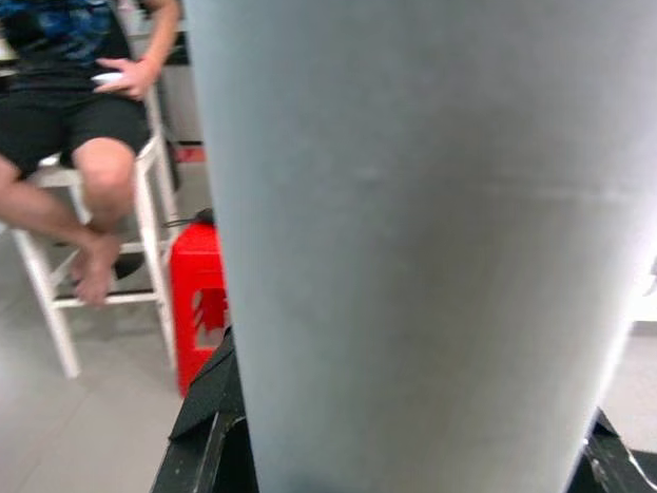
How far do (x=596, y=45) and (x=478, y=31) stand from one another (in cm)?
1.2

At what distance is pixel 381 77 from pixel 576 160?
2.2cm

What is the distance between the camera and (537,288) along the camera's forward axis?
0.048 metres

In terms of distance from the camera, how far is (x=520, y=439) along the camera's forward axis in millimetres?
57

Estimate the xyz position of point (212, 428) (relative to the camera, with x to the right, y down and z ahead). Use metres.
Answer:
(-0.017, 0.027, 0.064)

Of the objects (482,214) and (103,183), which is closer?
(482,214)

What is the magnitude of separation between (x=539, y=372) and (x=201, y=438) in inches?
1.90

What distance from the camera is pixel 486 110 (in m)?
0.042

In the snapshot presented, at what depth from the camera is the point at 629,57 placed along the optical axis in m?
0.041

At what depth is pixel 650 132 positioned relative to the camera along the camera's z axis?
0.140 ft

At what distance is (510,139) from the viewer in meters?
0.043

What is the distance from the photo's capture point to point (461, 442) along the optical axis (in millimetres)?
57

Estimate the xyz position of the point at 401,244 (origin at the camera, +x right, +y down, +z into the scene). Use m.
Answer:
(0.008, 0.000, 0.047)

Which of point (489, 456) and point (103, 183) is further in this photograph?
point (103, 183)

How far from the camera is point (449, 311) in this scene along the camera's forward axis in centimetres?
4.9

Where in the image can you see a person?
(68, 109)

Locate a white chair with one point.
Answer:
(57, 278)
